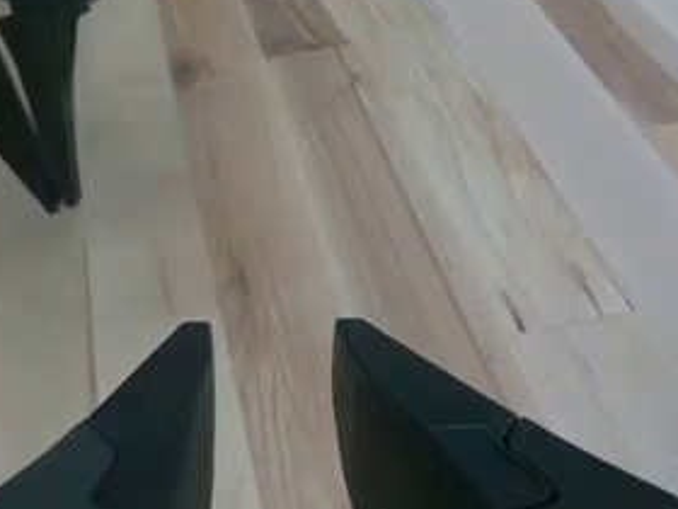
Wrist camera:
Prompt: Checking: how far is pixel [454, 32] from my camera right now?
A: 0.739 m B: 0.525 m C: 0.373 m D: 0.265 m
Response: C: 0.373 m

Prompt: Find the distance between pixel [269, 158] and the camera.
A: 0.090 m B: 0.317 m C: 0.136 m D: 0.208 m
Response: B: 0.317 m

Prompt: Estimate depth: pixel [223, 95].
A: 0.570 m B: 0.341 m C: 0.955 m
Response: B: 0.341 m

